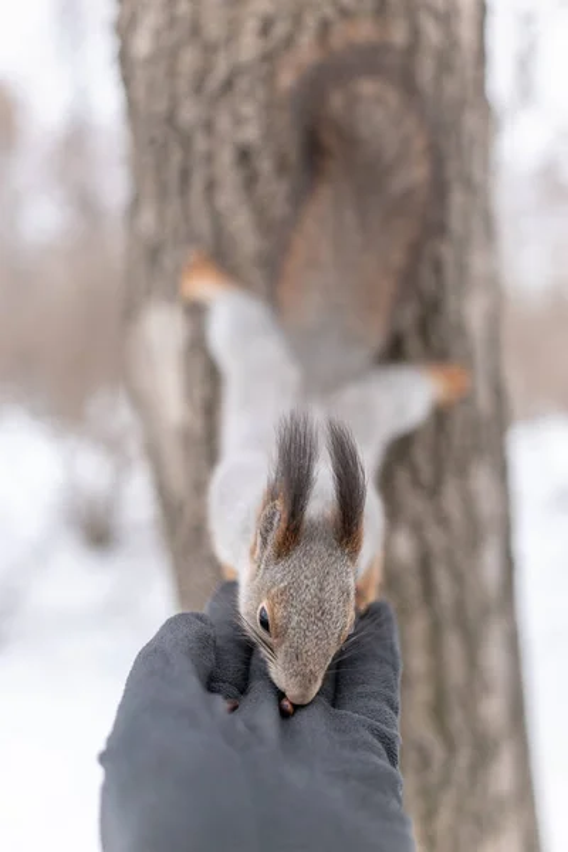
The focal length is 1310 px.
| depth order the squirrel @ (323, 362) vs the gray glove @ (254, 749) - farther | the squirrel |
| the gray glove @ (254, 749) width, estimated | 3.2 inches |
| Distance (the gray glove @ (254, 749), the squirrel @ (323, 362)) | 11.8 inches |
